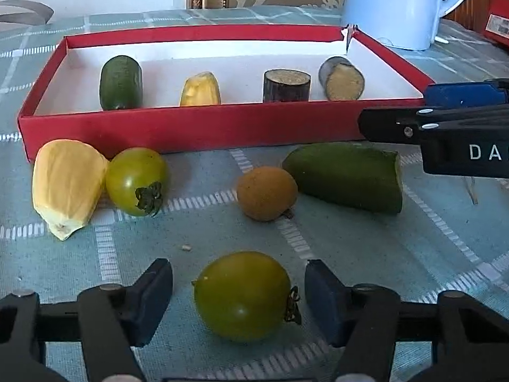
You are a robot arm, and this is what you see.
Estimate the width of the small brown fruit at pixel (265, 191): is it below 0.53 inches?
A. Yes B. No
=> B
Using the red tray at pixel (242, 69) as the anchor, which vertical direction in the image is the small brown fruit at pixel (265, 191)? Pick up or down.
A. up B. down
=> B
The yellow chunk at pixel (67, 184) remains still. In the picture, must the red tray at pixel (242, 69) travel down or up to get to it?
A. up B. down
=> B
